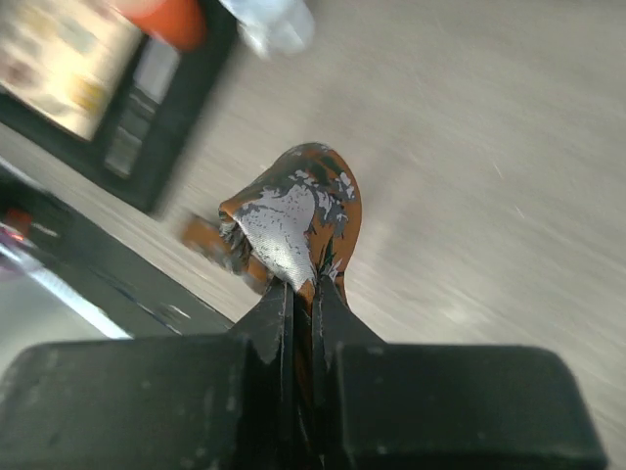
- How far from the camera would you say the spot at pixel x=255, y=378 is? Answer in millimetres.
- approximately 50 mm
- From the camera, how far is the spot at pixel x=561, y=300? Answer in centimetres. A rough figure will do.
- approximately 40 cm
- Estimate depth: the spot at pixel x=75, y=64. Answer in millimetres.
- approximately 552 mm
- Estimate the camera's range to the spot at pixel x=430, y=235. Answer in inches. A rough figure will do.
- approximately 17 in
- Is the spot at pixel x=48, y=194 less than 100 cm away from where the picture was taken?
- yes
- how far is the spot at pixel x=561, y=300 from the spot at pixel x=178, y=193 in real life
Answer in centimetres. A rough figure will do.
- approximately 48 cm
